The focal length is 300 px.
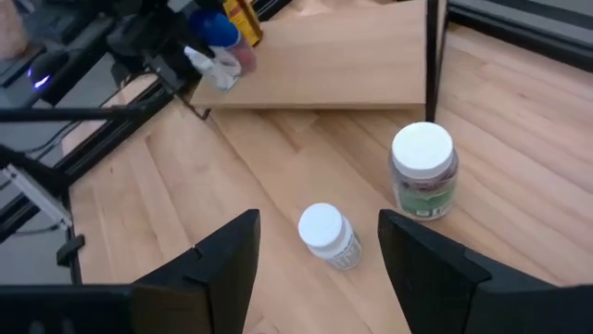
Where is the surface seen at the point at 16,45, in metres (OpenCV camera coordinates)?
(-0.913, -0.404, 0.984)

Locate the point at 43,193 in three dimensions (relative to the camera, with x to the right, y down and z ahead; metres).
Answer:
(-0.479, 0.047, 0.570)

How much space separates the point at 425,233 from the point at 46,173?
2.442 feet

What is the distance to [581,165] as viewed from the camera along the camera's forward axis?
31.2cm

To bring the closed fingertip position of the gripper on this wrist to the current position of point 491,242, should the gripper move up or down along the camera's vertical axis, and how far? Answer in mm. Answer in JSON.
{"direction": "down", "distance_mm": 57}

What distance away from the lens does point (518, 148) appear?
0.342 m

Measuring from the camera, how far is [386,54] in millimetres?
423

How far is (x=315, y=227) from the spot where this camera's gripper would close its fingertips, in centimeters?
18.1

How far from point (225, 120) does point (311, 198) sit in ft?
0.799

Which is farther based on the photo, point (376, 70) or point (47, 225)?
point (47, 225)

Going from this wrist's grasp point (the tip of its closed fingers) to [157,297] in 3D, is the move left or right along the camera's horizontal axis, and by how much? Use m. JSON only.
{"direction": "left", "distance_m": 0.029}

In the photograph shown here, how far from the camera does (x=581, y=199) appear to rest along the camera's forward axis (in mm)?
298

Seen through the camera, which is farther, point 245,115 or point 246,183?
point 245,115

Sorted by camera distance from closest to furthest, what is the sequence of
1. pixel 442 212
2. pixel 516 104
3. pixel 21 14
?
pixel 442 212, pixel 516 104, pixel 21 14

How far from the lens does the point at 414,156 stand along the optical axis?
26.2cm

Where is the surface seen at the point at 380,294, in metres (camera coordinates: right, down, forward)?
(0.093, 0.135, 0.323)

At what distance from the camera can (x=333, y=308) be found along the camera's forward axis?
0.334 m

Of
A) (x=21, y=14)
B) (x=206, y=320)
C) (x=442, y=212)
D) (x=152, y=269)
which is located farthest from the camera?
(x=21, y=14)

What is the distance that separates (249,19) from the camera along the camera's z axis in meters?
0.507

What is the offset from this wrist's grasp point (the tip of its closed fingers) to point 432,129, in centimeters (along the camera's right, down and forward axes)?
(11.2, -5.4, 15.7)

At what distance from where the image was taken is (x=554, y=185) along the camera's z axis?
0.312 m

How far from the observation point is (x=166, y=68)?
0.654m

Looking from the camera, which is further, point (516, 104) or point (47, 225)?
point (47, 225)

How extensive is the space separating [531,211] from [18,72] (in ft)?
4.310

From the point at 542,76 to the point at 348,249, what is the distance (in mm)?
328

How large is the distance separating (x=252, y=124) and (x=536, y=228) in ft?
1.341

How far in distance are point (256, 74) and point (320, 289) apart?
35.1 cm
